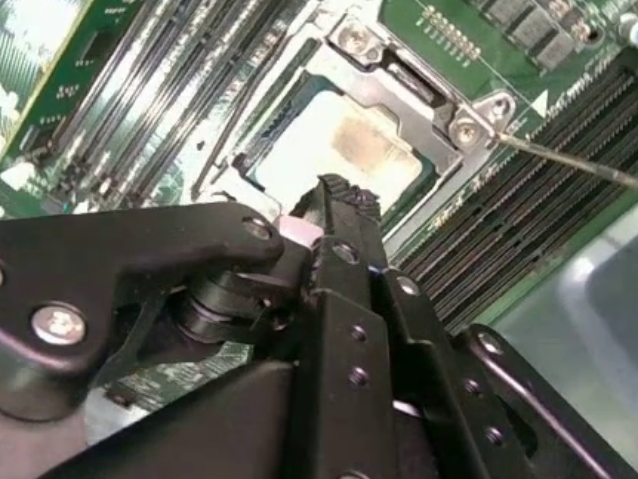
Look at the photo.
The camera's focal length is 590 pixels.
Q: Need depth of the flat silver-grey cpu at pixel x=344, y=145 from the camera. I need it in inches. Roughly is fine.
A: Roughly 7 in.
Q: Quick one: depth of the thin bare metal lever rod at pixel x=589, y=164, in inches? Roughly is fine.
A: Roughly 8 in.
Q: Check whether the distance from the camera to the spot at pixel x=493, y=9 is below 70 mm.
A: No.
